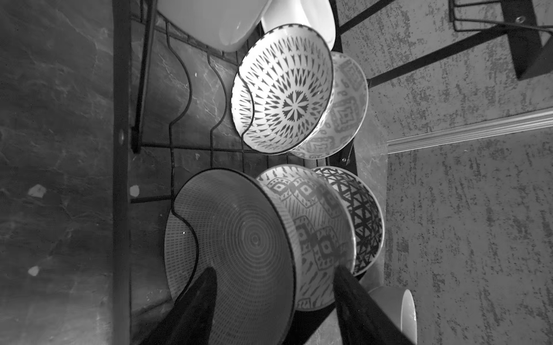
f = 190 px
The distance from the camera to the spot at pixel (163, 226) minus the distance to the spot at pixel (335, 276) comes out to 2.8 inches.
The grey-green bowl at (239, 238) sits 6.1 inches from the camera.
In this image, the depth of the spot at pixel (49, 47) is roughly 5.1 inches.
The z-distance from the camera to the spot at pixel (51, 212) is 4.7 inches.
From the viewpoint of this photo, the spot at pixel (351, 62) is 8.1 inches away.
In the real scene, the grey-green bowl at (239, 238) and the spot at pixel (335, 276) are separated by 3.3 inches, point to point.
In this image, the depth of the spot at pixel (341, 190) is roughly 8.4 inches.
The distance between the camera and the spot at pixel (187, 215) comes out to 6.1 inches.
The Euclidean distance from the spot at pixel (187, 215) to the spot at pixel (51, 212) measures 3.1 inches.
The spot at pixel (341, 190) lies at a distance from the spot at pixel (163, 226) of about 6.9 inches.
